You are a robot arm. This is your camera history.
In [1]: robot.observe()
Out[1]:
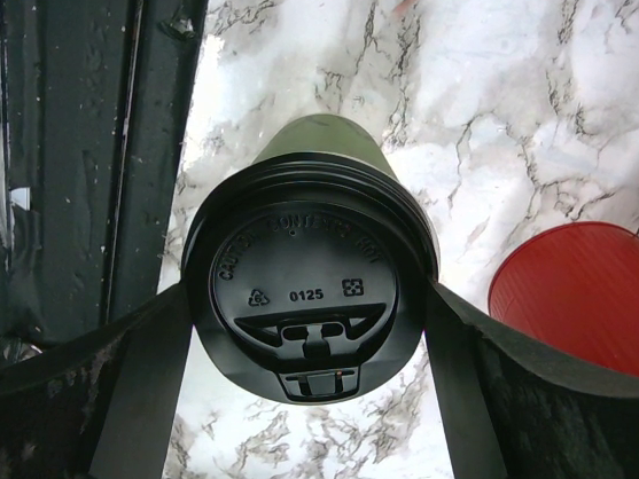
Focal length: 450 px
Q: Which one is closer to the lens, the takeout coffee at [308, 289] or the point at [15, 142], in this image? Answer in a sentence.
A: Comparing the takeout coffee at [308, 289] with the point at [15, 142], the nearer to the camera is the takeout coffee at [308, 289].
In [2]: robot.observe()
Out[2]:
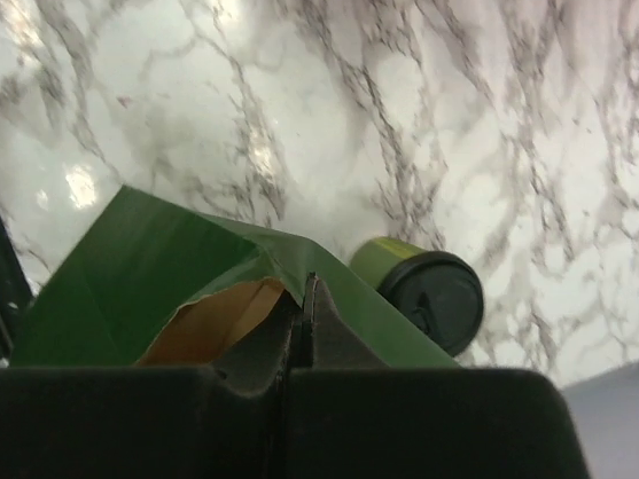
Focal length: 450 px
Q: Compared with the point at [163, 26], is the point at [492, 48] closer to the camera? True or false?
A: false
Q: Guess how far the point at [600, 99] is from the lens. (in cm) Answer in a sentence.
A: The distance between the lens and the point at [600, 99] is 44.8 centimeters.
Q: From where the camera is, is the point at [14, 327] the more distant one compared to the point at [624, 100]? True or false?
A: false
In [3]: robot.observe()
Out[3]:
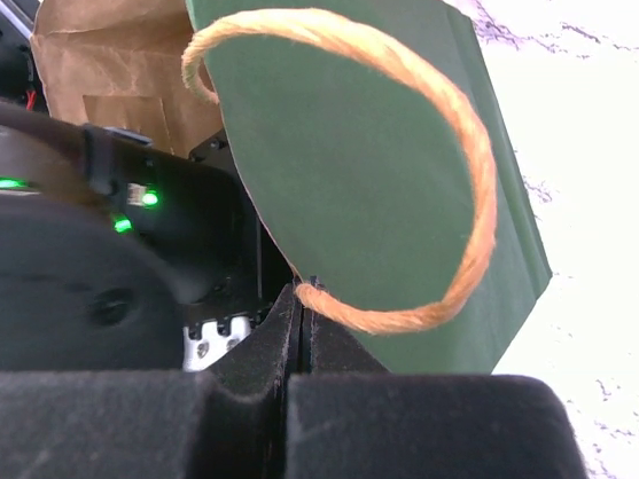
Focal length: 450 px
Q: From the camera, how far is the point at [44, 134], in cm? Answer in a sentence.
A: Along the camera's viewing axis, the point at [44, 134] is 12.7 centimeters out.
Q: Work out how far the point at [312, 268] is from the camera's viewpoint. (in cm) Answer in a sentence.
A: In camera coordinates, the point at [312, 268] has a depth of 14.6 centimeters.
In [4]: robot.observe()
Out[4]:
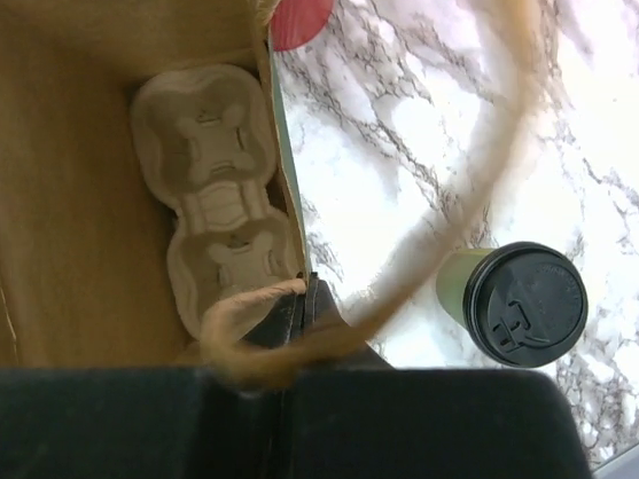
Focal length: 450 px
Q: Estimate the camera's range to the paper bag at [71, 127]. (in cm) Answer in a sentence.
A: The distance from the camera to the paper bag at [71, 127] is 24.1 centimeters.
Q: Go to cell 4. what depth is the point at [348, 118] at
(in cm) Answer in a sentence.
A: Looking through the camera, the point at [348, 118] is about 39.9 centimeters away.
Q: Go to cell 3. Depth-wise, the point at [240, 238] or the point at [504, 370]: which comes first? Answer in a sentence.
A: Measured from the camera, the closer of the point at [240, 238] and the point at [504, 370] is the point at [240, 238].
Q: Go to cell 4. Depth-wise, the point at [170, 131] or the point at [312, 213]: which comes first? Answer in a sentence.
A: When the point at [170, 131] and the point at [312, 213] are compared by distance to the camera, the closer is the point at [170, 131].
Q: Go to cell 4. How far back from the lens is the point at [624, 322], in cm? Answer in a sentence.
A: The distance from the camera to the point at [624, 322] is 44.4 centimeters.
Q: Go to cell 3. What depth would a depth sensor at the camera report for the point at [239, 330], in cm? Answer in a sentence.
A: The scene depth at the point at [239, 330] is 16.8 centimeters.
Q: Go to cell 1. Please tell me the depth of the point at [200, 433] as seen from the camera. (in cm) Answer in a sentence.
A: The z-distance from the camera to the point at [200, 433] is 38.3 centimeters.
